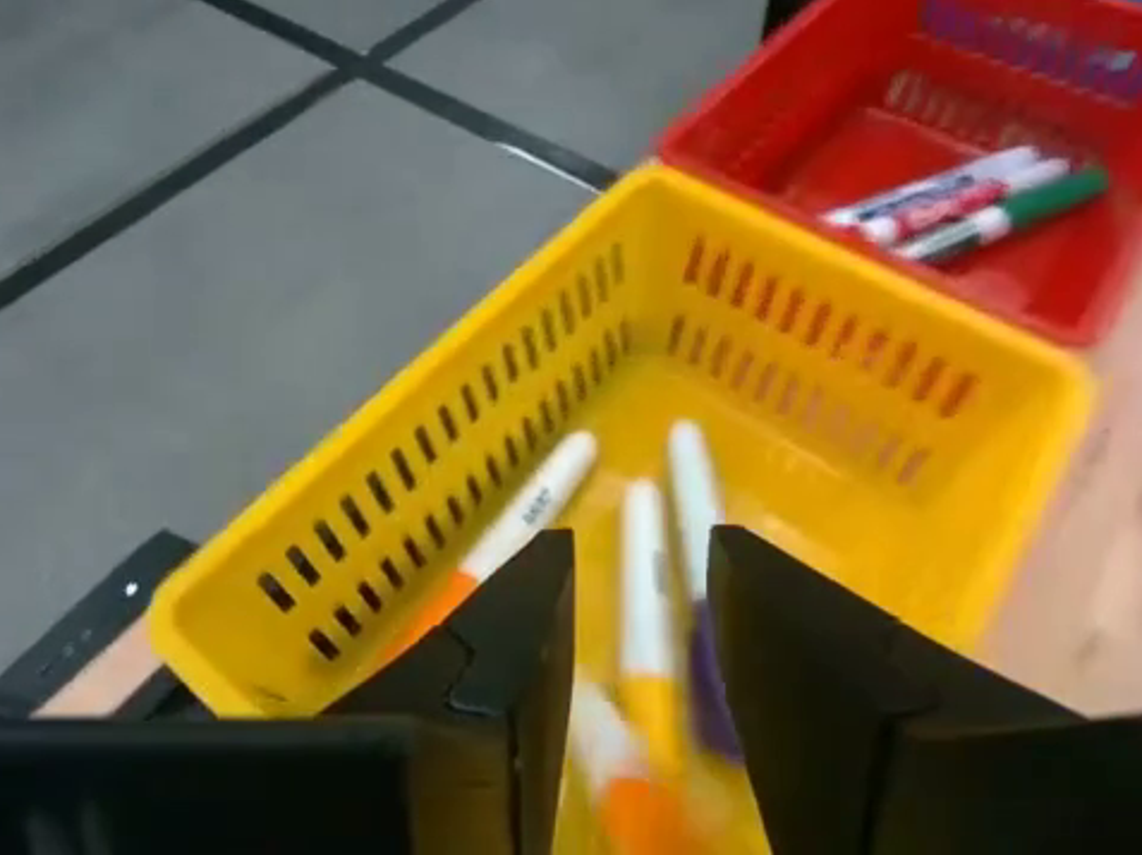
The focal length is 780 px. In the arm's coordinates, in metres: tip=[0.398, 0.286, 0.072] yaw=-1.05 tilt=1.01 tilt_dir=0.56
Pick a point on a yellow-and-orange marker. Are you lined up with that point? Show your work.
Yellow-and-orange marker: at (630, 676)
Spot straight below the gripper: (650, 718)
Error right in the picture ~ -0.004 m
Error up in the picture ~ 0.009 m
Picture right, in the arm's axes = (cos(yaw), sin(yaw)) = (cos(-1.05), sin(-1.05)) = (0.498, -0.867)
Picture up, in the arm's axes = (-sin(yaw), cos(yaw)) = (0.867, 0.498)
Move = error right * picture right + error up * picture up = -0.004 * (0.498, -0.867) + 0.009 * (0.867, 0.498) = (0.006, 0.008) m
Target = tip + move = (0.398, 0.286) + (0.006, 0.008) = (0.404, 0.294) m
Distance to move = sqrt(0.006**2 + 0.008**2) = 0.010 m
Lined up (within 0.02 m)? 0.010 < 0.02, so yes
